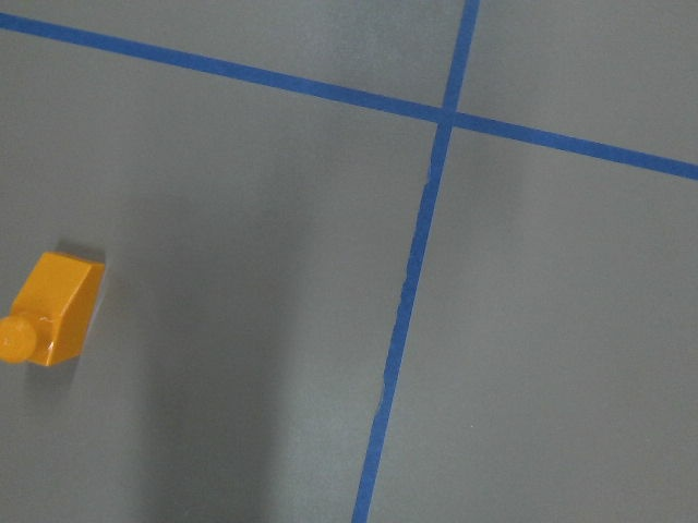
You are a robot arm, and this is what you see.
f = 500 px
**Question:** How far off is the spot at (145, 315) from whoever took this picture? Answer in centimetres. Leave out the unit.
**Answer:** 33.2

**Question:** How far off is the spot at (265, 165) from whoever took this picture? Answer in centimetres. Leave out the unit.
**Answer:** 33.3

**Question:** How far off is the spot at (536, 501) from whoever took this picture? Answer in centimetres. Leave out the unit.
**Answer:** 34.2

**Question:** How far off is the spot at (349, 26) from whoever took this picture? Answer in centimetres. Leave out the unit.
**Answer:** 33.3

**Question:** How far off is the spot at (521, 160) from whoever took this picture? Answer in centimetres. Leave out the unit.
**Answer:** 33.8

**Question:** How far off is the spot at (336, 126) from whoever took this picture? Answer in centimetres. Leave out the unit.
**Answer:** 33.4

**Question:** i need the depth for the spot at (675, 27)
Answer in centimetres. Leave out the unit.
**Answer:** 34.0

